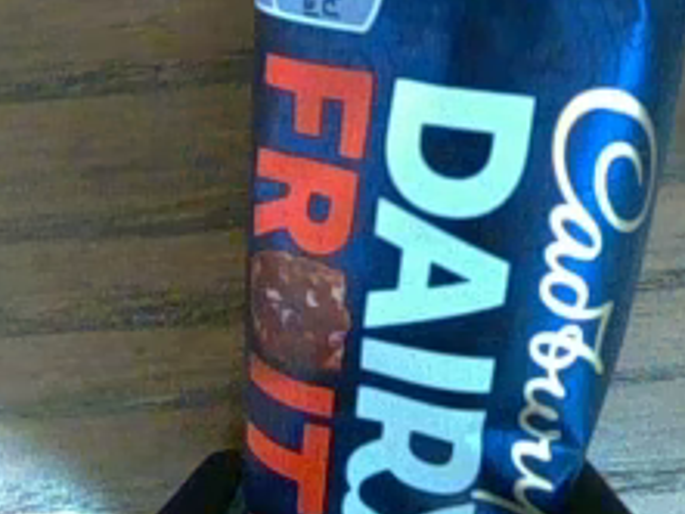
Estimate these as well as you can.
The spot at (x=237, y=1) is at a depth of 3.3 inches.
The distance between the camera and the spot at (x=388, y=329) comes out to 2.9 inches.
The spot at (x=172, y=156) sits 3.5 inches from the camera.
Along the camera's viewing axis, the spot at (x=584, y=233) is 2.7 inches out.
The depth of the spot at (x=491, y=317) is 2.8 inches.
